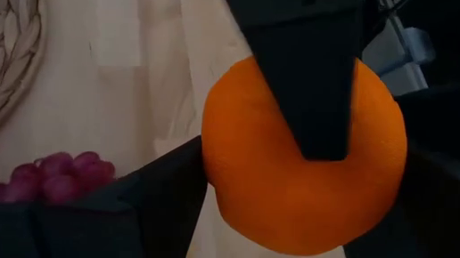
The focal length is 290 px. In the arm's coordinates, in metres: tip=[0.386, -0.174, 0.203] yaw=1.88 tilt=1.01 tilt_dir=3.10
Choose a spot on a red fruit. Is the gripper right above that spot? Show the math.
Red fruit: at (61, 187)
Where the gripper would land: (301, 150)
Offset right in the picture ≈ -0.093 m
Offset up in the picture ≈ 0.013 m, after correcting for the viewing angle (in raw pixels, the point is below the landing spot)
Picture right, in the arm's axes = (cos(yaw), sin(yaw)) = (cos(1.88), sin(1.88)) = (-0.304, 0.953)
Picture up, in the arm's axes = (-sin(yaw), cos(yaw)) = (-0.953, -0.304)
Move = offset right × picture right + offset up × picture up = -0.093 × (-0.304, 0.953) + 0.013 × (-0.953, -0.304) = (0.016, -0.093) m
Target = tip + move = (0.386, -0.174) + (0.016, -0.093) = (0.402, -0.267) m
Distance to move = √(0.016² + (-0.093)²) = 0.094 m
Lined up (within 0.02 m)? 0.094 ≥ 0.02, so no
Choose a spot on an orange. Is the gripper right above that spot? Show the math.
Orange: at (299, 204)
Where the gripper would land: (301, 150)
Offset right in the picture ≈ -0.010 m
Offset up in the picture ≈ -0.023 m
Picture right, in the arm's axes = (cos(yaw), sin(yaw)) = (cos(1.88), sin(1.88)) = (-0.304, 0.953)
Picture up, in the arm's axes = (-sin(yaw), cos(yaw)) = (-0.953, -0.304)
Move = offset right × picture right + offset up × picture up = -0.010 × (-0.304, 0.953) + (-0.023) × (-0.953, -0.304) = (0.025, -0.003) m
Target = tip + move = (0.386, -0.174) + (0.025, -0.003) = (0.411, -0.177) m
Distance to move = √(0.025² + (-0.003)²) = 0.025 m
Lined up (within 0.02 m)? 0.025 ≥ 0.02, so no
